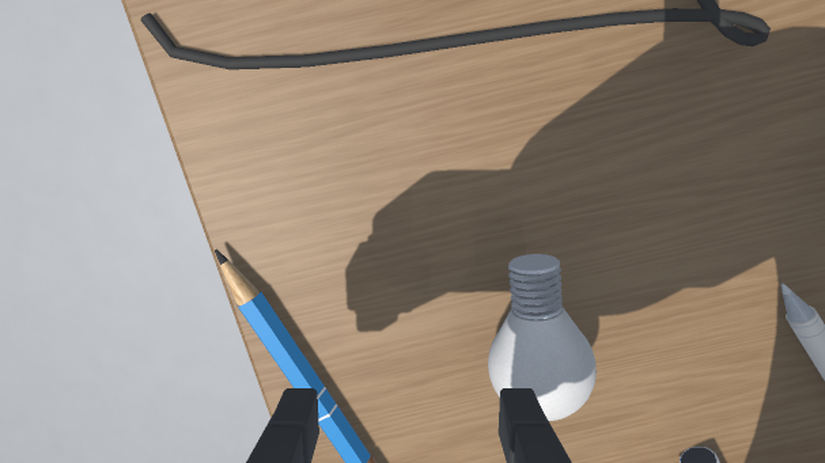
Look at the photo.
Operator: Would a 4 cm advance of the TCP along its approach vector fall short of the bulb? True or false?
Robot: False
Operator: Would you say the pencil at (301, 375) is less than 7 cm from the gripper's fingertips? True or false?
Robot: True
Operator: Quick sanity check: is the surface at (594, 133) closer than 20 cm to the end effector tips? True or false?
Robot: True
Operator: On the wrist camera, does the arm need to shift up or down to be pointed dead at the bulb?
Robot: Nudge it up.
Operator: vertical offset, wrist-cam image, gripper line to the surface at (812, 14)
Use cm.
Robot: Nudge it 11.4 cm up.
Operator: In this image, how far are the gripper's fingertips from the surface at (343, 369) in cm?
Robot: I'd put it at 5.5 cm.
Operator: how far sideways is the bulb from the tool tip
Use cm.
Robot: 4.2 cm to the right, approximately.
